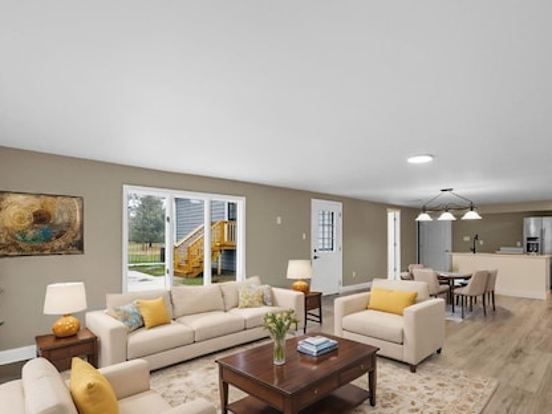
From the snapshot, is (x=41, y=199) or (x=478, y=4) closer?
(x=478, y=4)

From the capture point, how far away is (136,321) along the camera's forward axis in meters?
3.48

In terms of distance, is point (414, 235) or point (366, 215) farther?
point (414, 235)

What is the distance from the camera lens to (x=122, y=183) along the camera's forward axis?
15.3ft

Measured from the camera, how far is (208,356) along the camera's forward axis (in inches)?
148

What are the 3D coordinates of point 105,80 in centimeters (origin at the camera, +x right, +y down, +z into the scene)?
(-107, -78, 228)

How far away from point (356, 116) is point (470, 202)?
699 centimetres

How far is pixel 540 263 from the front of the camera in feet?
22.9

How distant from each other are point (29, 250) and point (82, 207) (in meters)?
0.73

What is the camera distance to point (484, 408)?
2529 millimetres

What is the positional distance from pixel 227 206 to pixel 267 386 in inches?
159

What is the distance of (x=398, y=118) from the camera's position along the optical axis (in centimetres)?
286

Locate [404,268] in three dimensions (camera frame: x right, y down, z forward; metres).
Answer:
(3.81, 1.86, 9.80)

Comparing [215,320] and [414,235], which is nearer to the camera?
[215,320]

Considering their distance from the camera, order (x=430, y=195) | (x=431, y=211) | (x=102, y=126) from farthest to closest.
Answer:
(x=431, y=211), (x=430, y=195), (x=102, y=126)

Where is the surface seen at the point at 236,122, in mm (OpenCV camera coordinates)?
(-326, -703, 3014)

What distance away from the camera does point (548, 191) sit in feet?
22.1

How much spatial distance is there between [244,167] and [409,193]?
4022mm

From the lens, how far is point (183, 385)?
304 centimetres

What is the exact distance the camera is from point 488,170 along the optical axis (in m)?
4.74

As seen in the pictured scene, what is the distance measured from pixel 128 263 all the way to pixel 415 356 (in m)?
3.73

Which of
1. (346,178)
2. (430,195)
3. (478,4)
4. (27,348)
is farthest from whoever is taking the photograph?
(430,195)

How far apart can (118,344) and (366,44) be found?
3118mm
